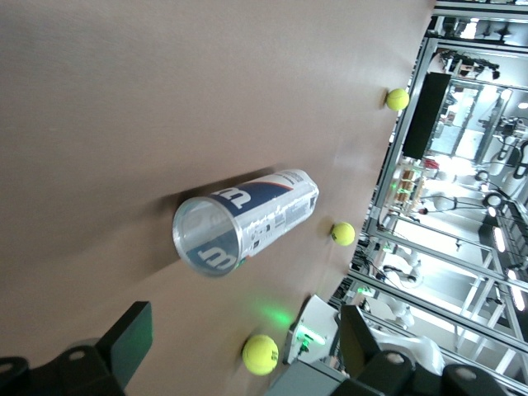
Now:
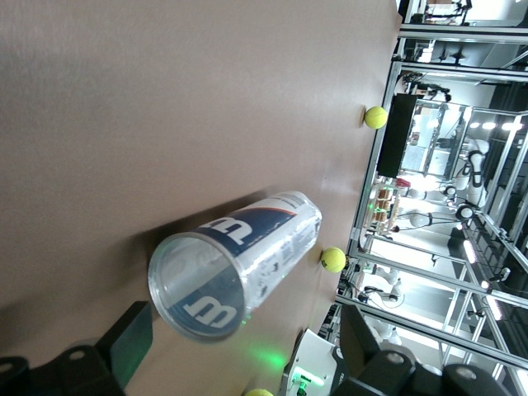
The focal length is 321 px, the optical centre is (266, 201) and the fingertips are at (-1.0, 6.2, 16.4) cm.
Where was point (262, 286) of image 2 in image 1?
[255, 241]
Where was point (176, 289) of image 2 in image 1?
[193, 239]
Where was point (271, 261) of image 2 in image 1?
[264, 223]
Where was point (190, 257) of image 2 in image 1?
[205, 216]
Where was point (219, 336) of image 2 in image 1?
[221, 273]
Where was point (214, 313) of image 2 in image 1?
[220, 260]
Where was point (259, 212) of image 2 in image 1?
[261, 185]
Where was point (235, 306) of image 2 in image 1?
[235, 255]
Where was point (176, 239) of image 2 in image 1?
[194, 201]
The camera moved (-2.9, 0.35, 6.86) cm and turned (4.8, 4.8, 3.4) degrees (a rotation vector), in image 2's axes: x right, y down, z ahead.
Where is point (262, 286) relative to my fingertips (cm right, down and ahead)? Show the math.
Same point in image 1: (255, 241)
Lens distortion: small
Corrected for the turn = (255, 241) rotated by (-4.8, -4.8, -3.4) degrees = (231, 270)
Parallax in x = 231 - 262 = -31 px
Pixels from centre = 231 - 266 = -35 px
Depth = (focal length * move right - pixels from centre * move ahead) / parallax = (321 * (-2.9) - (-35) * 6.86) / (-31) = (-930.9 - (-240.1)) / (-31) = -690.8 / (-31) = 22.3 cm
Right of the camera = (x - centre x) * depth / focal length = (262 - 266) * 22.3 / 321 = -0.3 cm
Down from the camera = (y - centre y) * depth / focal length = (286 - 201) * 22.3 / 321 = 5.9 cm
From the fingertips = (right, down, depth) - fingertips = (-0.3, 5.9, 22.3) - (-1.0, 6.2, 16.4) = (0.7, -0.3, 5.9) cm
If I closed now, would that point be between the fingertips? no
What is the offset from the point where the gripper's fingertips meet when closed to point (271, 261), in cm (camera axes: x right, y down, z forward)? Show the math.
Same point in image 1: (264, 223)
Lens distortion: small
Corrected for the turn = (264, 223) rotated by (-4.8, -4.8, -3.4) degrees = (239, 251)
Parallax in x = 239 - 271 = -32 px
Pixels from centre = 239 - 266 = -27 px
Depth = (focal length * move right - pixels from centre * move ahead) / parallax = (321 * (-2.9) - (-27) * 6.86) / (-32) = (-930.9 - (-185.22)) / (-32) = -745.68 / (-32) = 23.3 cm
Right of the camera = (x - centre x) * depth / focal length = (271 - 266) * 23.3 / 321 = 0.4 cm
Down from the camera = (y - centre y) * depth / focal length = (261 - 201) * 23.3 / 321 = 4.4 cm
From the fingertips = (right, down, depth) - fingertips = (0.4, 4.4, 23.3) - (-1.0, 6.2, 16.4) = (1.4, -1.8, 6.9) cm
If I closed now, would that point be between the fingertips? no
